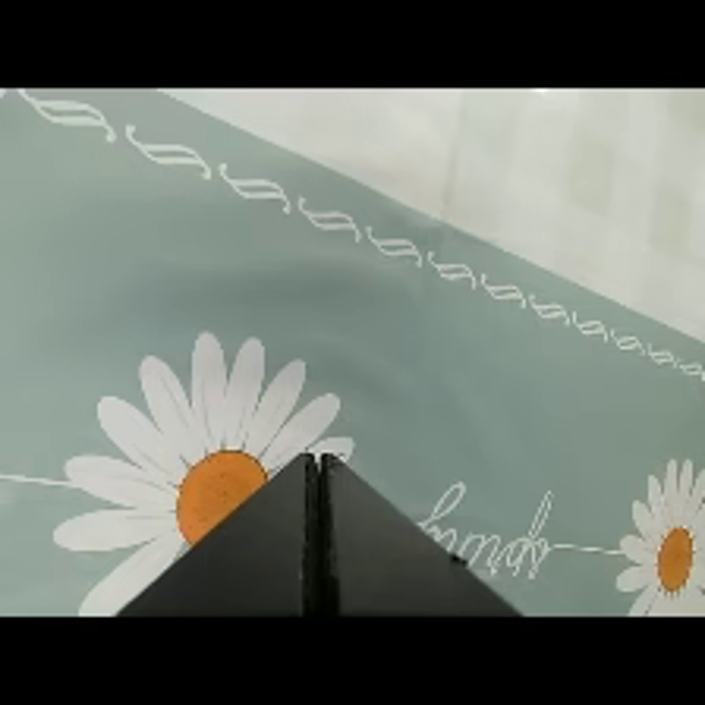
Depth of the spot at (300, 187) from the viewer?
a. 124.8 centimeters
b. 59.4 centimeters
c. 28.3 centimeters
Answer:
c.
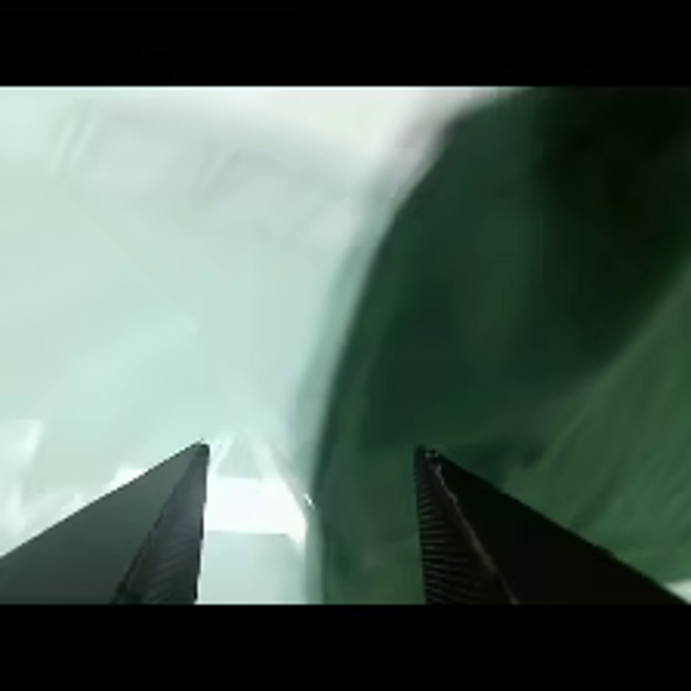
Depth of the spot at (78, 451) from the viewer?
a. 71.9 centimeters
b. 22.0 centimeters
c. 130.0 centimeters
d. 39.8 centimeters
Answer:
b.
